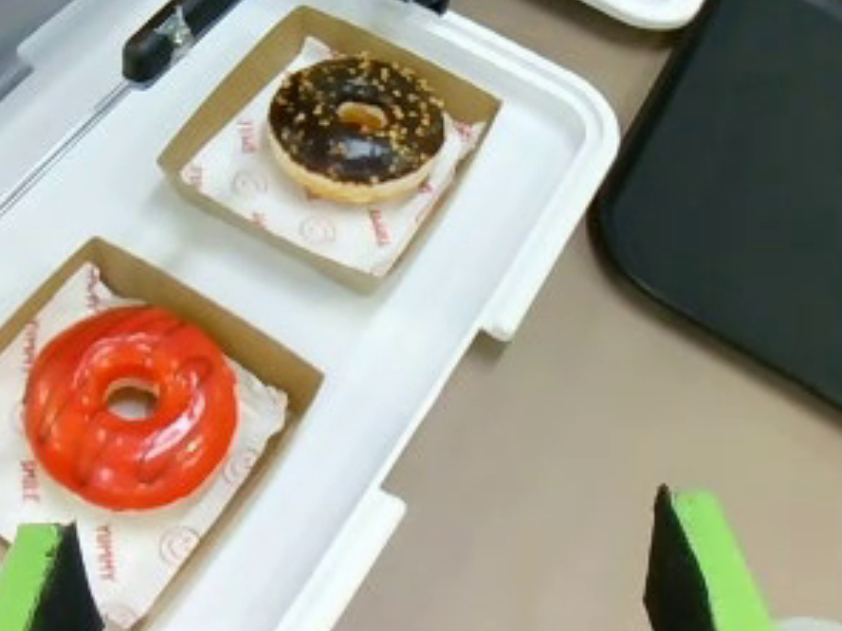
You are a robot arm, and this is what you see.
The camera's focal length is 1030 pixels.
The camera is 434 mm above the tabletop.
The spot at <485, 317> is 23 mm above the tabletop.
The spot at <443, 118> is 18 mm above the tabletop.
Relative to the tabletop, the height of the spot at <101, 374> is 42 mm.
